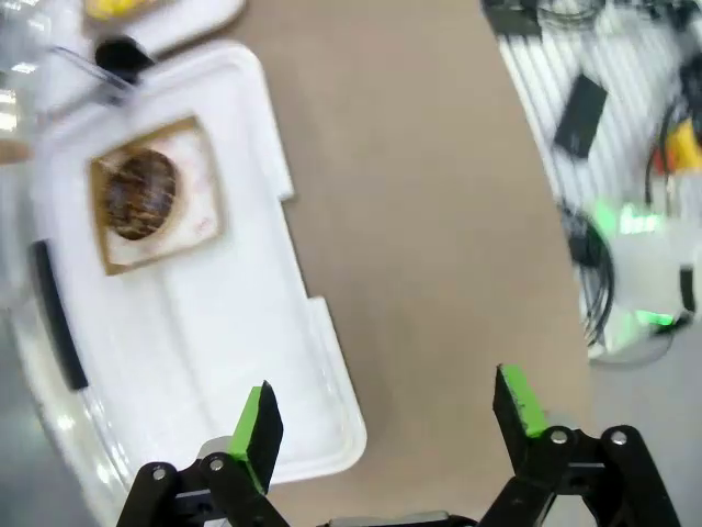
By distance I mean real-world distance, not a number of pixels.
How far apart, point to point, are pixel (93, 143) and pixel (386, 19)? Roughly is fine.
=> 36 centimeters
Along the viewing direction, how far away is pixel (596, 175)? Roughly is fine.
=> 50 centimeters
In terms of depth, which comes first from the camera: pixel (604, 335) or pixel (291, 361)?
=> pixel (291, 361)
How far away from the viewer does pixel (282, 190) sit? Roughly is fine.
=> 35 centimeters
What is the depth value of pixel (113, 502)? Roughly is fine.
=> 41 centimeters
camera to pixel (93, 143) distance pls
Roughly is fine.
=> 37 centimeters
